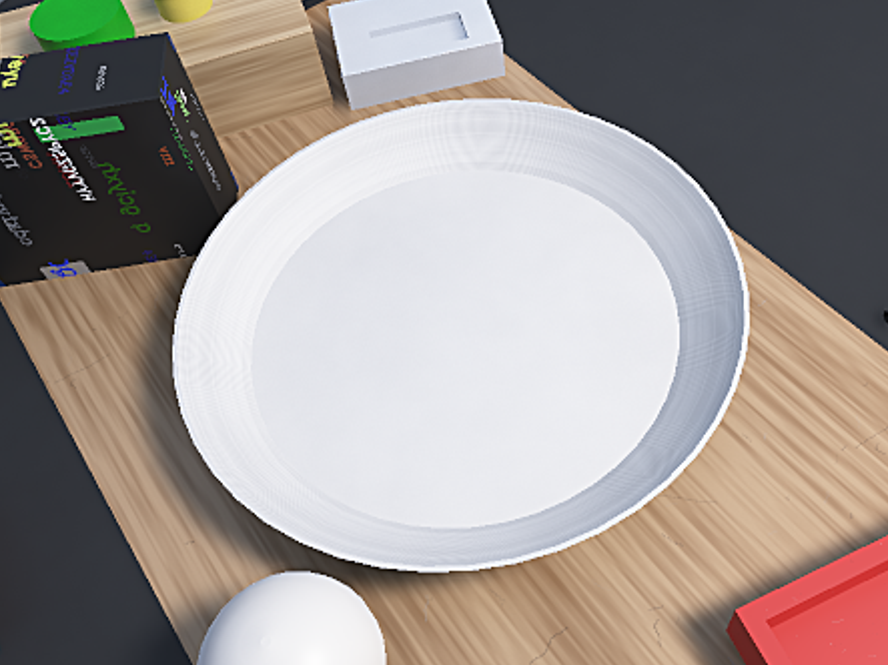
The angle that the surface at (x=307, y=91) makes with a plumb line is 0 degrees.
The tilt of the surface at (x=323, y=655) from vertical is 55 degrees.
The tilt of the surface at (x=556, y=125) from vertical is 42 degrees.
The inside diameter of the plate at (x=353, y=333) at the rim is 0.227m.
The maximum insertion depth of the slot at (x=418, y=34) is 0.004m.
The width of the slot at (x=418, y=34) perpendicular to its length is 0.024m.
